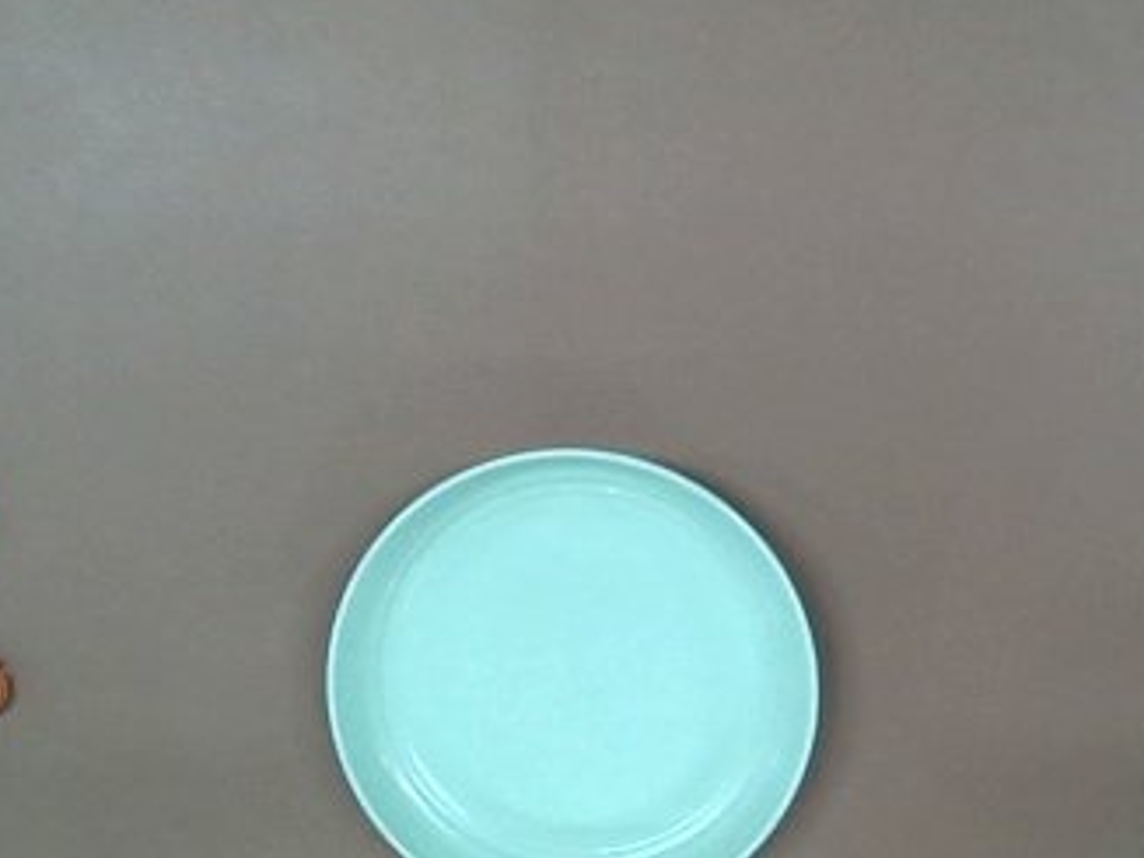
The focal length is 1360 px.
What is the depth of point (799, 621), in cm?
54.1
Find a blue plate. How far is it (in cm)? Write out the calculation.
Pixel: (575, 663)
Edge pixels: (330, 686), (816, 686)
Span in pixels = 816 − 330 = 486 px
Real span ≈ 19.8 cm
Depth = focal length × real span ÷ span in pixels = 1360 × 19.8 ÷ 486 = 55.4 cm
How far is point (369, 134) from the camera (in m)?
0.54
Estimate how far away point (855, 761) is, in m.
0.57
